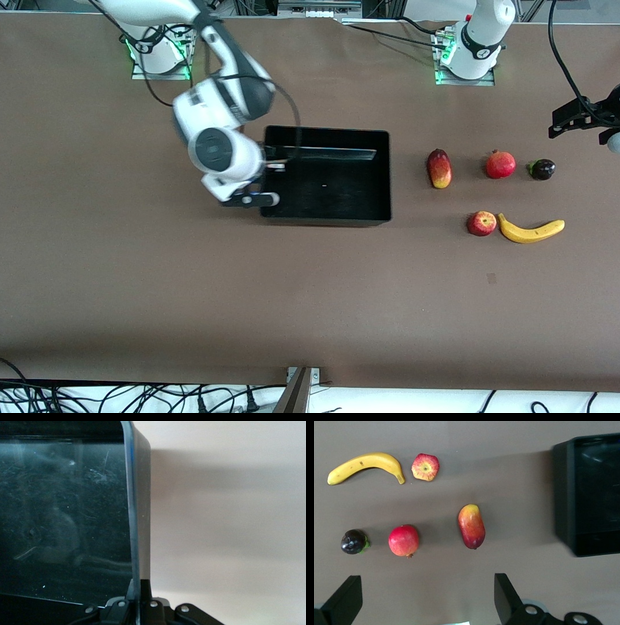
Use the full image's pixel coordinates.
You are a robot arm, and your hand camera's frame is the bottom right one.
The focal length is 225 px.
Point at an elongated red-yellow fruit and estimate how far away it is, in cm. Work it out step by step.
Position in the image: (472, 526)
Edges: (465, 505), (477, 547)
Size in pixels = sqrt((477 - 465)^2 + (547 - 505)^2) = 44 px
True size: about 11.5 cm
Depth = focal length * true size / size in pixels = 225 * 11.5 / 44 = 58.8 cm
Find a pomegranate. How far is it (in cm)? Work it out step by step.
Position in the image: (403, 540)
Edges: (403, 524), (403, 556)
Size in pixels = 556 - 524 = 32 px
True size: about 7.9 cm
Depth = focal length * true size / size in pixels = 225 * 7.9 / 32 = 55.5 cm
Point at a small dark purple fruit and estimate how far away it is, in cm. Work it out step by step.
Position in the image: (354, 541)
Edges: (341, 542), (369, 542)
Size in pixels = 369 - 341 = 28 px
True size: about 7.0 cm
Depth = focal length * true size / size in pixels = 225 * 7.0 / 28 = 56.2 cm
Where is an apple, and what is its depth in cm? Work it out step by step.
Position in the image: (425, 467)
Edges: (412, 464), (438, 470)
Size in pixels = sqrt((438 - 412)^2 + (470 - 464)^2) = 27 px
True size: about 6.3 cm
Depth = focal length * true size / size in pixels = 225 * 6.3 / 27 = 52.5 cm
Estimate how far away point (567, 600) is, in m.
0.70
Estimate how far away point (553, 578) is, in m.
0.68
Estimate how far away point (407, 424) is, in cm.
55.6
